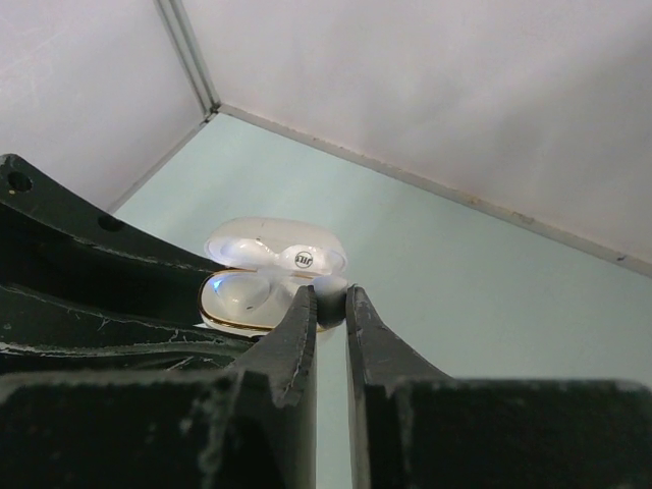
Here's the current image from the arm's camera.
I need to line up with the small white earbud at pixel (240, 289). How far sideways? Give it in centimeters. Left by 3.4 cm.
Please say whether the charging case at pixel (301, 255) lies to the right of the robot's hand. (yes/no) No.
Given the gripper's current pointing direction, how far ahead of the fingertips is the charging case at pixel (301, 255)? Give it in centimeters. 1.7 cm.
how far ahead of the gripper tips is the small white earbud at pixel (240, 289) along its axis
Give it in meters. 0.007 m.
